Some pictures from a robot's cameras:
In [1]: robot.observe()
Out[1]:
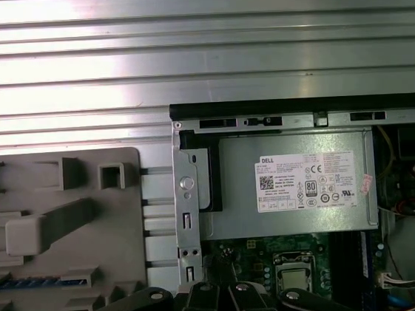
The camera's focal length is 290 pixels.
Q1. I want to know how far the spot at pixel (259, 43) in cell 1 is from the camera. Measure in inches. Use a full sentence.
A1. From the lens, the spot at pixel (259, 43) in cell 1 is about 15.2 in away.

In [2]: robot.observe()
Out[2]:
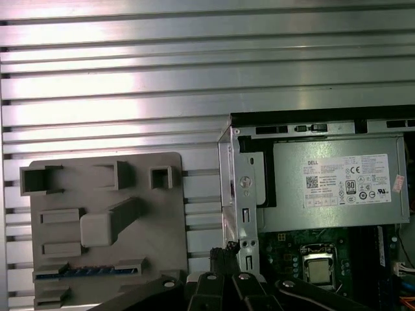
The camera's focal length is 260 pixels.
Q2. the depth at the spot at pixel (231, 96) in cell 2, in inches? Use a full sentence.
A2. The camera's distance to the spot at pixel (231, 96) in cell 2 comes out to 15.0 in.

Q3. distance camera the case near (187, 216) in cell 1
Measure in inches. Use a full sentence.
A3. The distance from the camera to the case near (187, 216) in cell 1 is 8.2 in.

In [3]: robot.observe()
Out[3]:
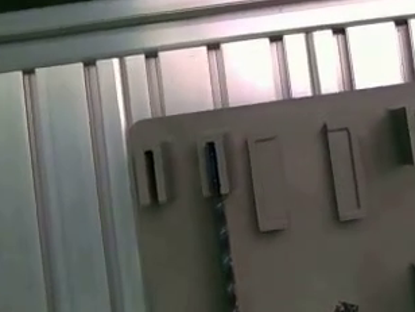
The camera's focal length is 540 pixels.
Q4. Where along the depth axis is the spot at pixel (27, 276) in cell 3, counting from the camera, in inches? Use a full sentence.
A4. The picture puts the spot at pixel (27, 276) in cell 3 at a depth of 13.9 in.

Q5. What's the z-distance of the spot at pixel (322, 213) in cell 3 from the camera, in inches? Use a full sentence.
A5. Looking through the camera, the spot at pixel (322, 213) in cell 3 is about 12.7 in away.

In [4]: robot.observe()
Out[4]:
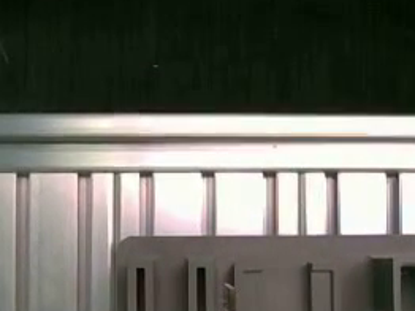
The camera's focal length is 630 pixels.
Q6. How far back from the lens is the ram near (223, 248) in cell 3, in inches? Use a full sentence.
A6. The distance from the camera to the ram near (223, 248) in cell 3 is 12.9 in.

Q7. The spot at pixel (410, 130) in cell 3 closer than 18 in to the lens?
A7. yes

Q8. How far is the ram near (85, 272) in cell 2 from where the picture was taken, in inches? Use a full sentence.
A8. Looking through the camera, the ram near (85, 272) in cell 2 is about 13.7 in away.

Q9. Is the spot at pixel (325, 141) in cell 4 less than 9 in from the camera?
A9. no

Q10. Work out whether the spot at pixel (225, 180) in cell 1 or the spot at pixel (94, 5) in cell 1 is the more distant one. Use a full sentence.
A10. Of the pair the spot at pixel (225, 180) in cell 1 and the spot at pixel (94, 5) in cell 1, the one farther out is the spot at pixel (94, 5) in cell 1.

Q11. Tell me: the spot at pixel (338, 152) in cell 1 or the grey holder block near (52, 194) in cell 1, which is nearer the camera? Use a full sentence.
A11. Of the spot at pixel (338, 152) in cell 1 and the grey holder block near (52, 194) in cell 1, the lower depth value goes to the spot at pixel (338, 152) in cell 1.

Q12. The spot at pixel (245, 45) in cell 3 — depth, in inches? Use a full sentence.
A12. Measured from the camera, the spot at pixel (245, 45) in cell 3 is 12.9 in away.

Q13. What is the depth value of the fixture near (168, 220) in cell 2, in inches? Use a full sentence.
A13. The fixture near (168, 220) in cell 2 is at a depth of 14.5 in.

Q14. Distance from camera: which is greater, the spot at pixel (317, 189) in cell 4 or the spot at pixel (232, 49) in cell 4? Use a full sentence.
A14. Of the spot at pixel (317, 189) in cell 4 and the spot at pixel (232, 49) in cell 4, the one with the larger depth is the spot at pixel (232, 49) in cell 4.

